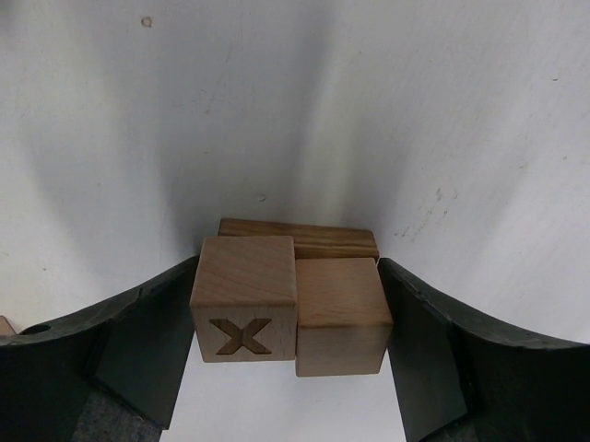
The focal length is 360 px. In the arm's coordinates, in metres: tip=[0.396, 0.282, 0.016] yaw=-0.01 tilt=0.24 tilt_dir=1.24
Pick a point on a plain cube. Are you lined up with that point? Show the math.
Plain cube: at (341, 315)
Where the gripper would land: (289, 264)
Offset right in the picture ≈ 0.015 m
Offset up in the picture ≈ 0.014 m, ignoring height (the point only appears below the landing spot because of the viewpoint)
Picture right, in the arm's axes = (cos(yaw), sin(yaw)) = (cos(-0.01), sin(-0.01)) = (1.000, -0.010)
Picture up, in the arm's axes = (-sin(yaw), cos(yaw)) = (0.010, 1.000)
Move = offset right × picture right + offset up × picture up = 0.015 × (1.000, -0.010) + 0.014 × (0.010, 1.000) = (0.015, 0.014) m
Goal = tip + move = (0.396, 0.282) + (0.015, 0.014) = (0.411, 0.296) m
Length of the move = √(0.015² + 0.014²) = 0.021 m
Lined up (within 0.02 m)? 0.021 ≥ 0.02, so no
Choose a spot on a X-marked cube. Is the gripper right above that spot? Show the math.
X-marked cube: at (244, 310)
Where the gripper would land: (289, 264)
Offset right in the picture ≈ -0.013 m
Offset up in the picture ≈ 0.022 m, ignoring height (the point only appears below the landing spot because of the viewpoint)
Picture right, in the arm's axes = (cos(yaw), sin(yaw)) = (cos(-0.01), sin(-0.01)) = (1.000, -0.010)
Picture up, in the arm's axes = (-sin(yaw), cos(yaw)) = (0.010, 1.000)
Move = offset right × picture right + offset up × picture up = -0.013 × (1.000, -0.010) + 0.022 × (0.010, 1.000) = (-0.013, 0.022) m
Goal = tip + move = (0.396, 0.282) + (-0.013, 0.022) = (0.383, 0.304) m
Length of the move = √((-0.013)² + 0.022²) = 0.026 m
Lined up (within 0.02 m)? 0.026 ≥ 0.02, so no
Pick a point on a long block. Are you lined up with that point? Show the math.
Long block: at (299, 241)
Where the gripper would land: (289, 264)
Offset right in the picture ≈ 0.004 m
Offset up in the picture ≈ 0.018 m
Picture right, in the arm's axes = (cos(yaw), sin(yaw)) = (cos(-0.01), sin(-0.01)) = (1.000, -0.010)
Picture up, in the arm's axes = (-sin(yaw), cos(yaw)) = (0.010, 1.000)
Move = offset right × picture right + offset up × picture up = 0.004 × (1.000, -0.010) + 0.018 × (0.010, 1.000) = (0.004, 0.018) m
Goal = tip + move = (0.396, 0.282) + (0.004, 0.018) = (0.400, 0.300) m
Length of the move = √(0.004² + 0.018²) = 0.018 m
Lined up (within 0.02 m)? 0.018 < 0.02, so yes
